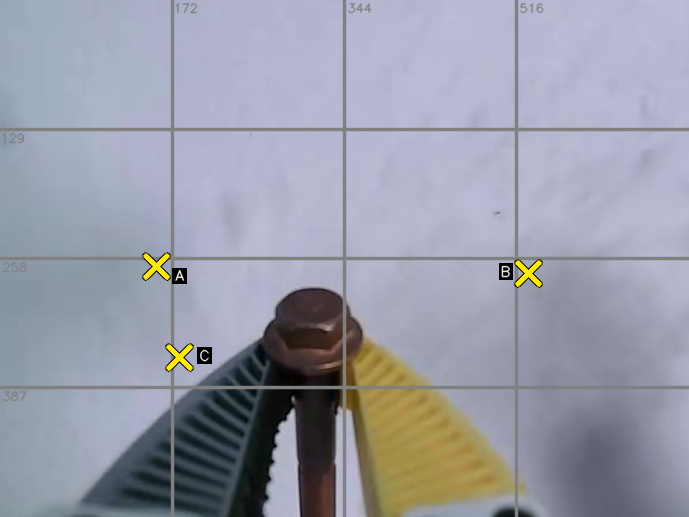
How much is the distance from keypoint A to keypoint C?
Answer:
approx. 4.3 cm
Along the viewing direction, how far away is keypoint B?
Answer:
approx. 23.2 cm
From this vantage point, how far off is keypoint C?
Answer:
approx. 23.9 cm
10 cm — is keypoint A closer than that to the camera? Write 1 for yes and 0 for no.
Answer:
0
